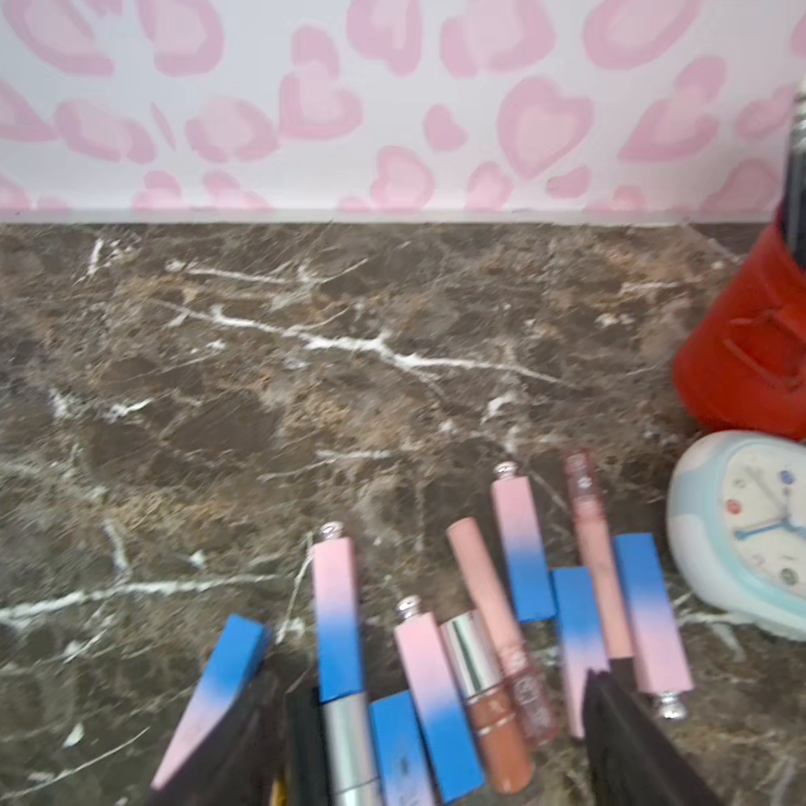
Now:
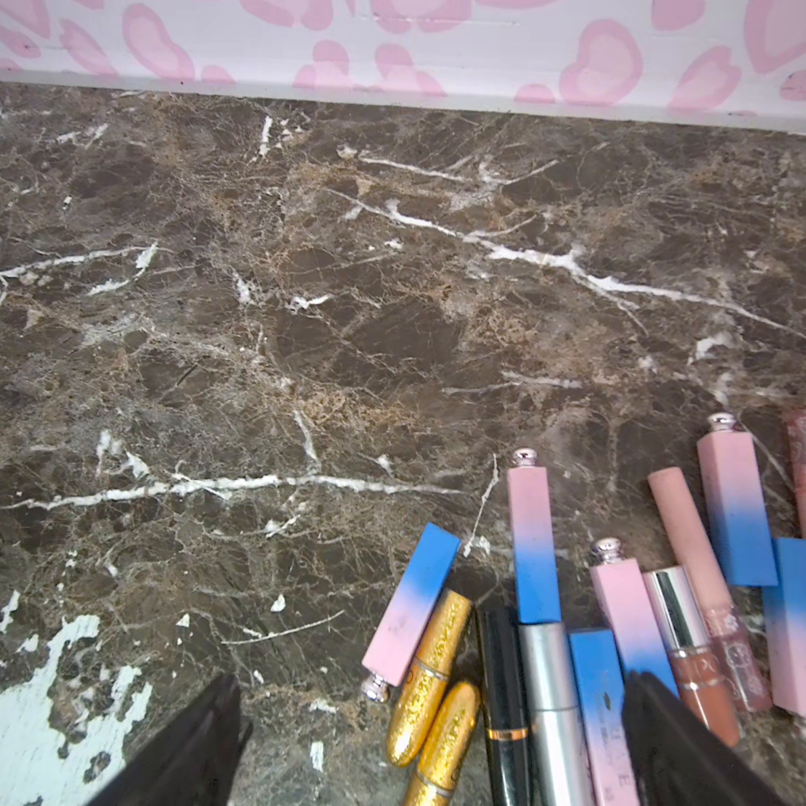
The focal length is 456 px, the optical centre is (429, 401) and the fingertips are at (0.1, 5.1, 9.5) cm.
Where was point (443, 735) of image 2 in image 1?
out of view
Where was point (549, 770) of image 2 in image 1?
out of view
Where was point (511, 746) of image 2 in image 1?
out of view
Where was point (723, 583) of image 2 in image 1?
[512, 621]
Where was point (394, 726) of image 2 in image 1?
out of view
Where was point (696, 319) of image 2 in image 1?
[487, 383]
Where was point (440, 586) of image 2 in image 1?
[241, 680]
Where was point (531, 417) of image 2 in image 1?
[344, 491]
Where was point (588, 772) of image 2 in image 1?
out of view
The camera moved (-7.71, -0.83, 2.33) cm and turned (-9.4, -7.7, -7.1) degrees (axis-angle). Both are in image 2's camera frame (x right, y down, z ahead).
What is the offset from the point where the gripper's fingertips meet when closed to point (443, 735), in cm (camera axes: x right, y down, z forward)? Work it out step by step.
Match in image 1: out of view, so can't triangulate
Depth by eye ≈ 20.6 cm
Right of the camera ≈ 0.6 cm
Down from the camera ≈ 14.1 cm
Offset = (right, down, depth) - fingertips = (0.6, 14.1, 20.6) - (0.1, 5.1, 9.5) = (0.5, 9.0, 11.1) cm
Would the fingertips close on that exact spot? no
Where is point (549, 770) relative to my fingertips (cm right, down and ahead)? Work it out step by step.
Match in image 1: out of view, so can't triangulate
Depth by eye ≈ 19.6 cm
Right of the camera ≈ 5.1 cm
Down from the camera ≈ 14.8 cm
Offset = (right, down, depth) - fingertips = (5.1, 14.8, 19.6) - (0.1, 5.1, 9.5) = (5.0, 9.7, 10.1) cm
Would the fingertips close on that exact spot? no
